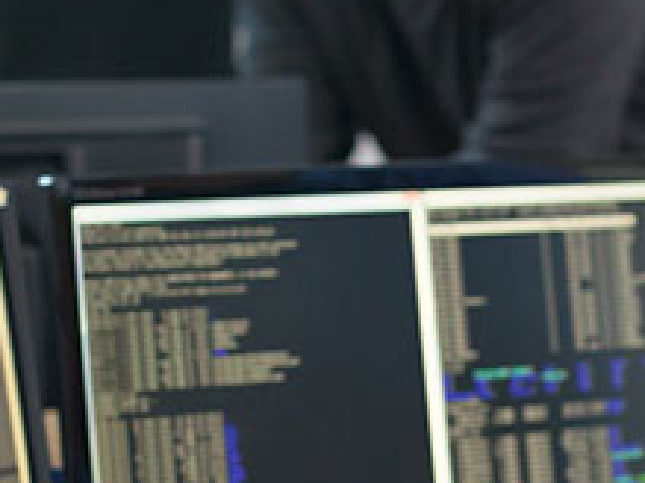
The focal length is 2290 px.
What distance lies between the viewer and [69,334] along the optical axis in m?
1.39

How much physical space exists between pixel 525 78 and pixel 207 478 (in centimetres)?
108

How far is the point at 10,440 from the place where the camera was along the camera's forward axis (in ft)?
4.40

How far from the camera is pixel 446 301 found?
4.83ft

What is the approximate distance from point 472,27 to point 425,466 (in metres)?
1.13

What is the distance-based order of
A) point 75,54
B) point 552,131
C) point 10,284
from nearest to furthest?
point 10,284 < point 552,131 < point 75,54

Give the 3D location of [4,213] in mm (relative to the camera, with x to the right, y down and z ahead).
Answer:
(-182, -16, 1336)

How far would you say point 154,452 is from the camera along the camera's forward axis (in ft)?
4.61

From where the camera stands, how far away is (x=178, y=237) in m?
1.41

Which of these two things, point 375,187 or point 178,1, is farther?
point 178,1

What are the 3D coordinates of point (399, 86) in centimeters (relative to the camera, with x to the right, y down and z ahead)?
(9, -18, 264)

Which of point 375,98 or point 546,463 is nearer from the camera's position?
point 546,463

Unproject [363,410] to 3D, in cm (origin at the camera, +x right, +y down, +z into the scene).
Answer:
(3, 11, 145)

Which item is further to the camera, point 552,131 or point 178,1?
point 178,1

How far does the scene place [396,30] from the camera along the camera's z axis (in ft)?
8.56

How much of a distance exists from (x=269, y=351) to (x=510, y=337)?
0.16m

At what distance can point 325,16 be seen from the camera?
8.65 feet

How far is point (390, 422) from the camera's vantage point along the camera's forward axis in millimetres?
1458

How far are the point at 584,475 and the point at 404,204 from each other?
218 mm

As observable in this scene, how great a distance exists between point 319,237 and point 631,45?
1059mm

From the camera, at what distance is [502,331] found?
148 cm

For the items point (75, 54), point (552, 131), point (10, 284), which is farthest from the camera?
point (75, 54)

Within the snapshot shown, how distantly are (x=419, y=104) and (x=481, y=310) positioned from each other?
1.19 metres
